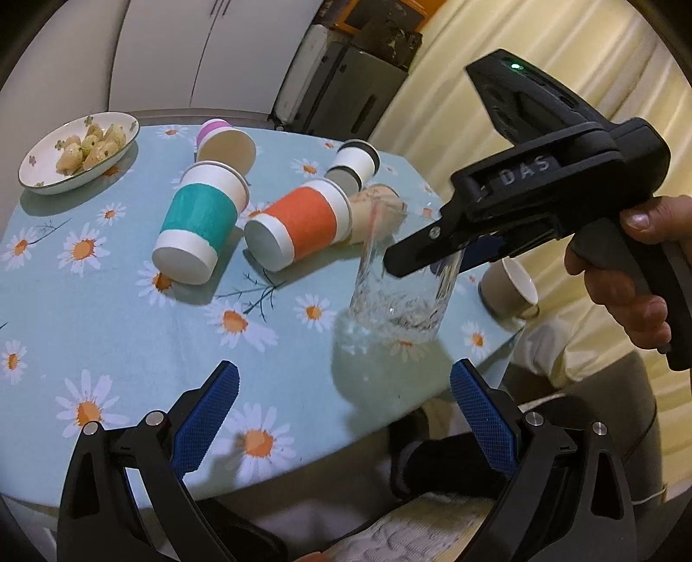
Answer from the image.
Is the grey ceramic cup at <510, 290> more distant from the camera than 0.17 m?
yes

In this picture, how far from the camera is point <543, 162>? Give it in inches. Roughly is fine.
I'd estimate 3 in.

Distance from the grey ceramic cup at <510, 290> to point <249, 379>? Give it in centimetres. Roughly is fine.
Straight line: 37 cm.

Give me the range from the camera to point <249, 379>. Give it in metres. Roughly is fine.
Roughly 0.19 m from the viewpoint.

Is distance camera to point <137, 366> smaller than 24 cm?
yes

